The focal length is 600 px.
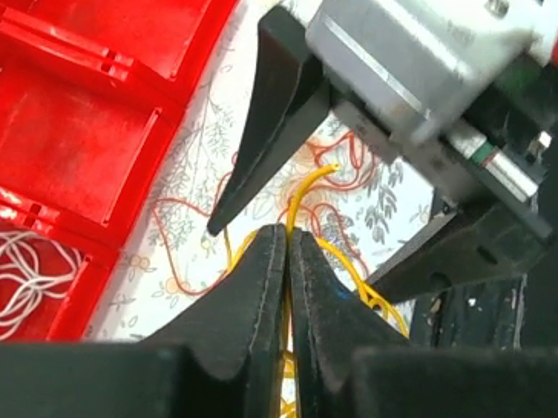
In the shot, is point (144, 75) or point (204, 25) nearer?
point (144, 75)

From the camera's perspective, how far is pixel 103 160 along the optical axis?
1.636 ft

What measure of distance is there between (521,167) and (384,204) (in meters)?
0.33

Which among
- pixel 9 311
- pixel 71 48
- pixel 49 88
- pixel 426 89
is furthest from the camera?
pixel 49 88

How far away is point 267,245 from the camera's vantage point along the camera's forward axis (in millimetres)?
128

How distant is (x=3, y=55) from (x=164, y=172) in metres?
0.16

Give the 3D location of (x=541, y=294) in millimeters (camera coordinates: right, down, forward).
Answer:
(221, 72, 504)

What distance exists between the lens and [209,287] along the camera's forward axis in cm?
49.3

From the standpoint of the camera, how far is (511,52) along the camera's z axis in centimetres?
12.2

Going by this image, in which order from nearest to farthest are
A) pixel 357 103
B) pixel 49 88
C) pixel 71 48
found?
1. pixel 357 103
2. pixel 71 48
3. pixel 49 88

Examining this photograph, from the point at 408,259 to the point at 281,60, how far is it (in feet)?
0.28

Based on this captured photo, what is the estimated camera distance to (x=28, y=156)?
1.626 feet

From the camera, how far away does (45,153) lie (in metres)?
0.50

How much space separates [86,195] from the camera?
49.4cm

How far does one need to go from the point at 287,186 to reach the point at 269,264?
1.287 feet

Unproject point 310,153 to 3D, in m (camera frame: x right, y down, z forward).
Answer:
(0.027, -0.047, 0.509)

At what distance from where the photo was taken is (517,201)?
0.18 metres

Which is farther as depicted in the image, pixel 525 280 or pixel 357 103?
pixel 525 280

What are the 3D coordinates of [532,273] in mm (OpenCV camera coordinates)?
(214, 54, 505)

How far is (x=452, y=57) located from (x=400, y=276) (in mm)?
119

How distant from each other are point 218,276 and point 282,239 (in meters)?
0.37

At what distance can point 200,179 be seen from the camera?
503 mm

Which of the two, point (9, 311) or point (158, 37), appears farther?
point (158, 37)
